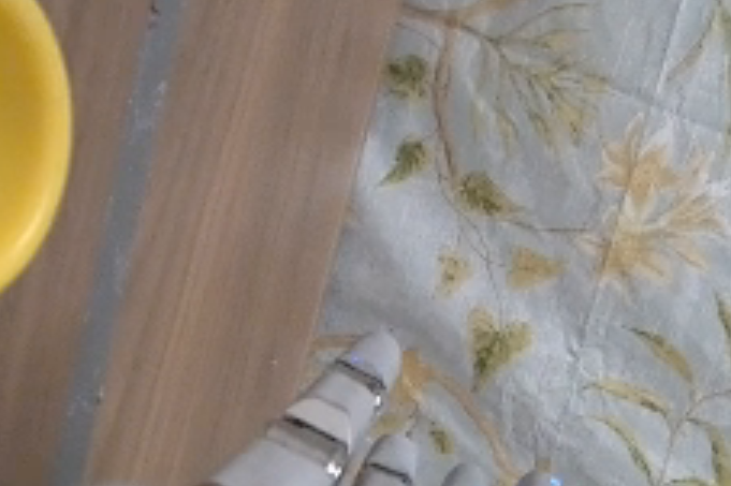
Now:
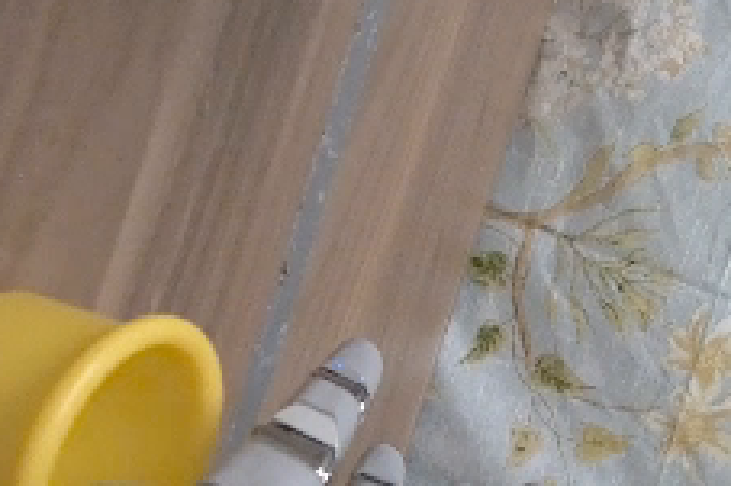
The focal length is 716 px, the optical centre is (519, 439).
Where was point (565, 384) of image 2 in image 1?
[494, 206]
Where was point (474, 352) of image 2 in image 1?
[396, 171]
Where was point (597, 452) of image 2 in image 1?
[529, 278]
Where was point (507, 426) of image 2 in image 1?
[434, 252]
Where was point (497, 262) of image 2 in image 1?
[416, 69]
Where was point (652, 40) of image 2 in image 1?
out of view
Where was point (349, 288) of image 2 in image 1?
[241, 59]
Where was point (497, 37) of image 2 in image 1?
out of view
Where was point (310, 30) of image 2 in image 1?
out of view
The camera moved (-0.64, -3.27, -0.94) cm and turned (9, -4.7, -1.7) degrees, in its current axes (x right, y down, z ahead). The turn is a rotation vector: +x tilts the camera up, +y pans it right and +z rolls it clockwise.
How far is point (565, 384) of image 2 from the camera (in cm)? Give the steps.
Same point in image 1: (494, 206)
Lens distortion: small, but non-square pixels can throw off triangulation
Estimated depth ≈ 51.7 cm
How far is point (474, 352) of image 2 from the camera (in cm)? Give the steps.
Same point in image 1: (396, 171)
Lens distortion: small, but non-square pixels can throw off triangulation
Estimated depth ≈ 52.3 cm
